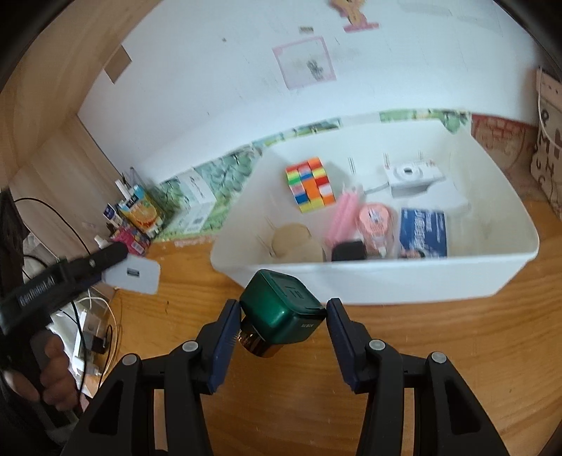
Who's farther from the camera here, the white bin at 404,281 or the spot at 381,228? Answer: the spot at 381,228
Tell me which of the spot at 111,193 and the spot at 403,190 is more distant from the lens. Answer: the spot at 111,193
Compute the depth of the spot at 436,179 in camera coordinates. No need to be exact. Answer: approx. 238mm
Which would the camera see as farther away: the spot at 262,284 or the spot at 226,299? Answer: the spot at 226,299
